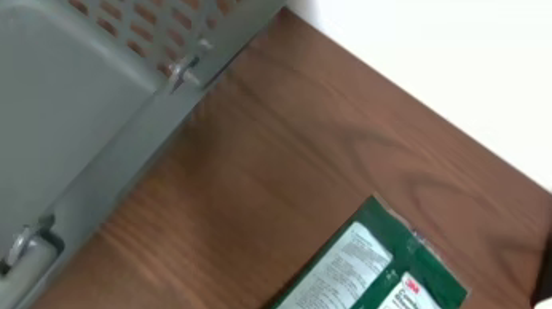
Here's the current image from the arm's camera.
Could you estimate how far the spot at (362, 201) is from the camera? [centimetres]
55.6 cm
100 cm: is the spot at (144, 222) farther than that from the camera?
no
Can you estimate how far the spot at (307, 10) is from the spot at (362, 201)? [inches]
9.1 in
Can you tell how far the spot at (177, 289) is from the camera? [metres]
0.455 m
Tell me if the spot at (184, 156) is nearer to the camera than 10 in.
no
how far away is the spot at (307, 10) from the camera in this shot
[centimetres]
62.3 cm
